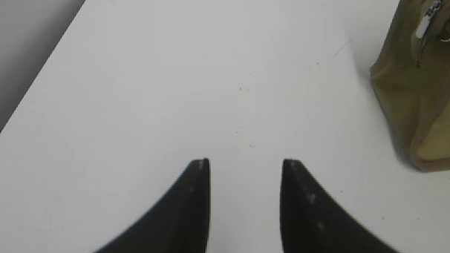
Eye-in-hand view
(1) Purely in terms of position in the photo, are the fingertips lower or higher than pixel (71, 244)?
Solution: higher
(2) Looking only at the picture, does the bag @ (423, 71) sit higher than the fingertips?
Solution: yes
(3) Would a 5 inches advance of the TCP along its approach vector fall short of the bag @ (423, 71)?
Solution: yes
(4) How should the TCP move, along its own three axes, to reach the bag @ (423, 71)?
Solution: 185 millimeters to the right, 45 millimeters down, 255 millimeters forward
